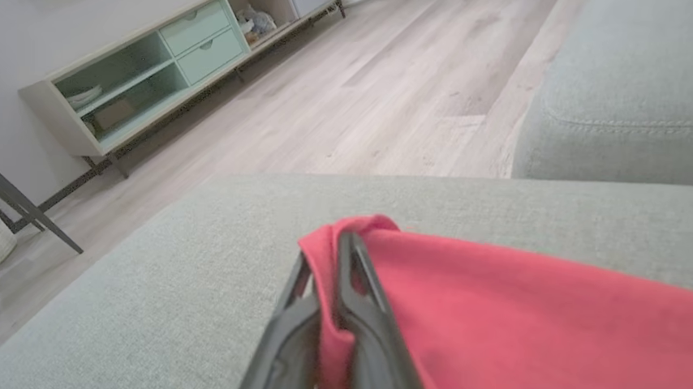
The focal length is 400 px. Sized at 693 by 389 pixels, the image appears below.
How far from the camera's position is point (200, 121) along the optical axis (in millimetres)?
2075

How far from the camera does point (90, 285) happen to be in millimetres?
391

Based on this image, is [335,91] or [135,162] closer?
[335,91]

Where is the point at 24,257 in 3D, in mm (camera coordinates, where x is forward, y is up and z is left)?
(1490, -247, 1271)

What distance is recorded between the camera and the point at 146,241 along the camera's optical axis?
16.82 inches

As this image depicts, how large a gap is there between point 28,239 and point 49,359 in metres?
1.734

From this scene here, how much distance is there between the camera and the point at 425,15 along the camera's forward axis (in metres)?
2.167

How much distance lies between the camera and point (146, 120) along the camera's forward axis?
1.834m

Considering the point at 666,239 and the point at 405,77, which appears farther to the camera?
the point at 405,77

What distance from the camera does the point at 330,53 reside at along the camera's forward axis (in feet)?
7.305

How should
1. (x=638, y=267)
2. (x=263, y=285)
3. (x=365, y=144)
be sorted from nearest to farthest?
(x=638, y=267)
(x=263, y=285)
(x=365, y=144)

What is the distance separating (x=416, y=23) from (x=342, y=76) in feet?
1.878

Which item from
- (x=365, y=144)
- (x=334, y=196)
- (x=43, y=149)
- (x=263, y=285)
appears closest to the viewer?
(x=263, y=285)

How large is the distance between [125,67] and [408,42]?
1.368 meters

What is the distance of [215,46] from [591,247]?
2.157 m

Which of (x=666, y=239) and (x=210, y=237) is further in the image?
(x=210, y=237)

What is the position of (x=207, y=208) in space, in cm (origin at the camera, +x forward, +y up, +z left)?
(43.9, -1.6, 15.5)

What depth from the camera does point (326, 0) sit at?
2.649 meters

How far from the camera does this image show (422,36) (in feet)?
6.188

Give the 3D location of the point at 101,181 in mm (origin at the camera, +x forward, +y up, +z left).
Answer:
(1858, 61, 1171)

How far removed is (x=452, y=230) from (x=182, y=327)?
0.655 ft

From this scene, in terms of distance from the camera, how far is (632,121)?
365 mm

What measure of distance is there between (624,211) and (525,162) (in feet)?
0.719
